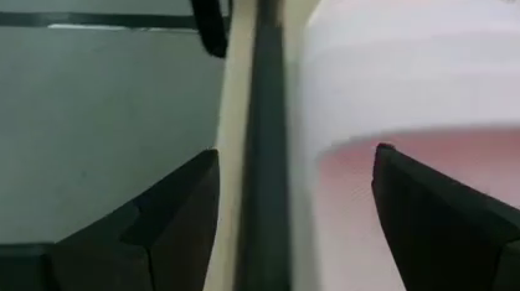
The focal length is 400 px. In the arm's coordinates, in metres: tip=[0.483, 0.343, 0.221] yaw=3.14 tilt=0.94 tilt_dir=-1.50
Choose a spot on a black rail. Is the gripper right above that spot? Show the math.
Black rail: pixel (264, 118)
Spot straight below the gripper: (301, 286)
Gap right in the picture ~ -0.022 m
Gap up in the picture ~ 0.133 m
Picture right, in the arm's axes = (cos(yaw), sin(yaw)) = (cos(3.14), sin(3.14)) = (-1.000, 0.002)
Picture up, in the arm's axes = (-sin(yaw), cos(yaw)) = (-0.002, -1.000)
Move = gap right * picture right + gap up * picture up = -0.022 * (-1.000, 0.002) + 0.133 * (-0.002, -1.000) = (0.022, -0.133) m
Target = tip + move = (0.483, 0.343) + (0.022, -0.133) = (0.505, 0.210) m
Length of the move = sqrt(0.022**2 + (-0.133)**2) = 0.135 m
Lined up (within 0.02 m)? 0.135 >= 0.02, so no
